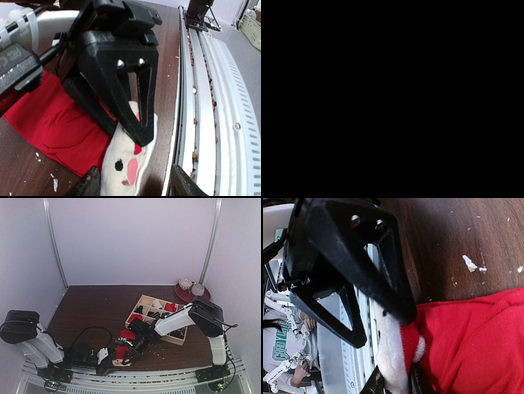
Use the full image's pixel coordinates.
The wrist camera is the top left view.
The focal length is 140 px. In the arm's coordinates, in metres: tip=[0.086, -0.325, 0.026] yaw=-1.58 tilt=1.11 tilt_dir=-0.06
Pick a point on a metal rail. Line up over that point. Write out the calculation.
Metal rail: at (210, 102)
Where the gripper would land: (135, 172)
Offset right in the picture ~ 0.104 m
Offset up in the picture ~ 0.089 m
Picture right, in the arm's axes = (cos(yaw), sin(yaw)) = (cos(-1.58), sin(-1.58)) = (-0.009, -1.000)
Picture up, in the arm's axes = (-sin(yaw), cos(yaw)) = (1.000, -0.009)
Move = offset right * picture right + offset up * picture up = 0.104 * (-0.009, -1.000) + 0.089 * (1.000, -0.009) = (0.088, -0.105) m
Goal = tip + move = (0.086, -0.325) + (0.088, -0.105) = (0.174, -0.430) m
Length of the move = sqrt(0.088**2 + (-0.105)**2) = 0.137 m
Already lined up (within 0.02 m)? 0.137 >= 0.02, so no
